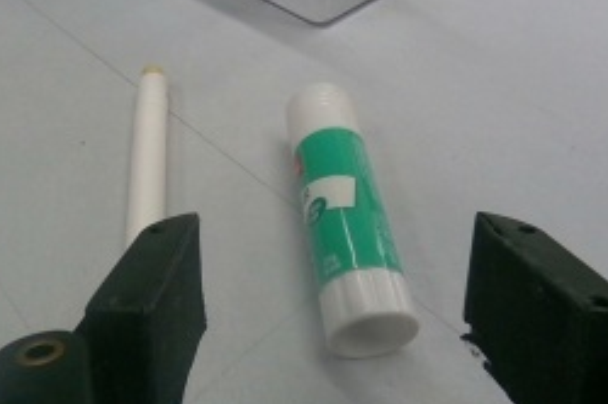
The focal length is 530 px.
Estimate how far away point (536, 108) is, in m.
0.22
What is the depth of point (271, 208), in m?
0.19
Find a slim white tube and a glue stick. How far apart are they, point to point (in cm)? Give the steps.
Slim white tube: pixel (147, 169), depth ≈ 18.9 cm
Glue stick: pixel (370, 320), depth ≈ 13.5 cm
Gap in the image plane ≈ 8.4 cm
Depth gap = 18.9 - 13.5 = 5.4 cm
Distance = sqrt(gap in the image plane^2 + depth gap^2) = sqrt(8.4^2 + 5.4^2) = 10.0 cm
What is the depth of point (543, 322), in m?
0.08
